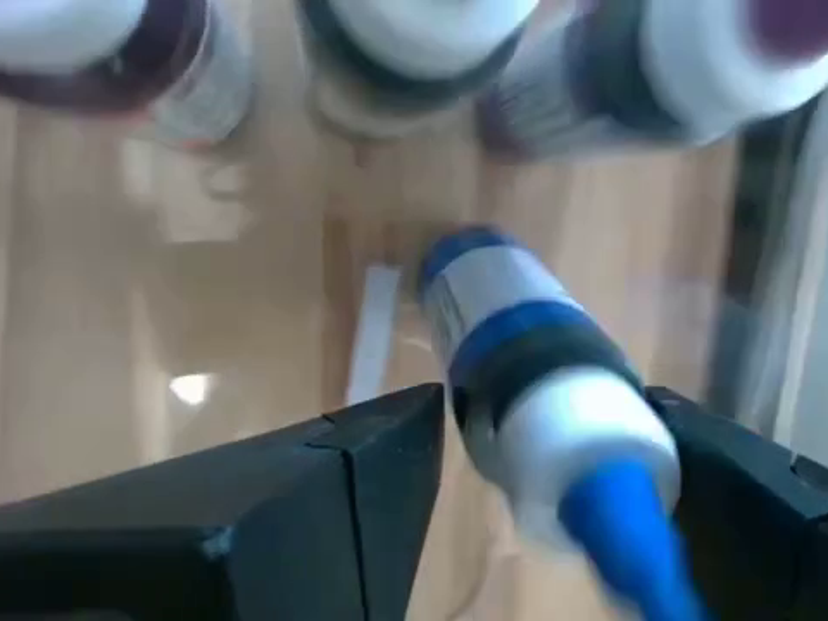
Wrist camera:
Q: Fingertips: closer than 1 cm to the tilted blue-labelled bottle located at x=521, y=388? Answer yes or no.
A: No
